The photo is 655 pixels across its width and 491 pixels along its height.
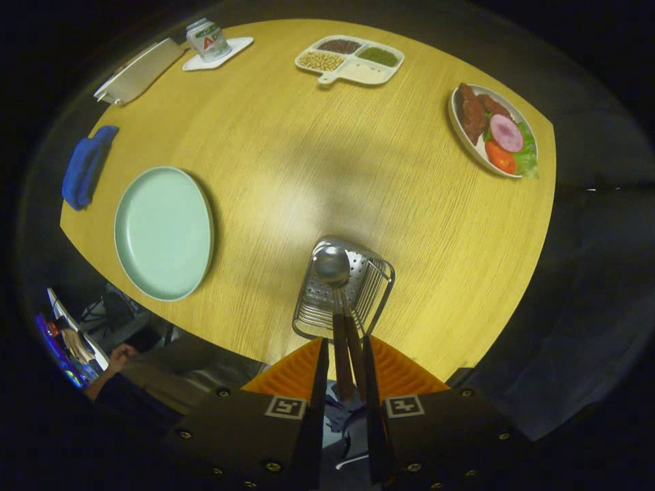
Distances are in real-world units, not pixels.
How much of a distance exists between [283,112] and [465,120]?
0.859 ft

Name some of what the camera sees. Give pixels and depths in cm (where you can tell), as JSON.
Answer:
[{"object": "pale green plate", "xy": [163, 232], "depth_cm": 27.5}, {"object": "blue cloth", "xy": [86, 167]}, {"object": "round wooden table", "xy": [329, 157], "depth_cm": 26.9}, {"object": "coaster", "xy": [222, 61]}, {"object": "wire cutlery holder", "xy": [379, 290]}, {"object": "white box", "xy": [136, 71]}]

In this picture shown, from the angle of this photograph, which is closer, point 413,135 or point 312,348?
point 312,348

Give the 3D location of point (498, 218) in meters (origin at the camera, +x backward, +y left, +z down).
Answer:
(-0.280, -0.270, -0.054)

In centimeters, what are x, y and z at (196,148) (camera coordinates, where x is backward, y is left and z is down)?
(-26.4, 20.2, -16.8)

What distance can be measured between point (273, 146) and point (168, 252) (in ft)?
0.77

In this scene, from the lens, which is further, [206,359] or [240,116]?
[206,359]

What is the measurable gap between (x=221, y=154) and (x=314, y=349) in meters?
0.30

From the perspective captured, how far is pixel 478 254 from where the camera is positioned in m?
0.29

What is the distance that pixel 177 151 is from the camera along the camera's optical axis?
26.4 centimetres

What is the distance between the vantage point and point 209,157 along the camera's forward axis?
0.27 m

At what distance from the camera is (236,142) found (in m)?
0.27

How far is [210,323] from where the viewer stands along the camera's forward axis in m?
0.30

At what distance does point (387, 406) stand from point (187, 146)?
398mm

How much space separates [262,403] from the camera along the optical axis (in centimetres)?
6.2

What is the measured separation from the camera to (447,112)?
0.25 meters

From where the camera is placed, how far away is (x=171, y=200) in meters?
0.27
